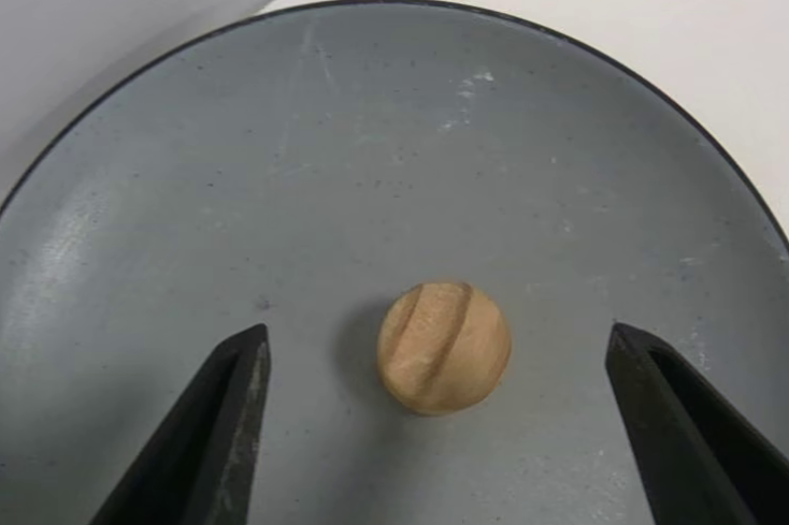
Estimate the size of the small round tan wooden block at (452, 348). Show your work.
Actual size: about 3.6 cm
Endpoints: (377, 348), (511, 348)
Apparent size = 511 - 377 = 134 px
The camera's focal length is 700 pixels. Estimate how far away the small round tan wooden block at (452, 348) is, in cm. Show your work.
Distance from the camera = focal length * actual size / apparent size = 700 * 3.6 / 134 = 18.8 cm
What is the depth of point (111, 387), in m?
0.195
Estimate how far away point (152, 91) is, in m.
0.206
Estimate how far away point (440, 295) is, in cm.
18.9
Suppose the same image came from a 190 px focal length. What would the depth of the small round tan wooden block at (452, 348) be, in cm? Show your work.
Distance from the camera = focal length * actual size / apparent size = 190 * 3.6 / 134 = 5.1 cm
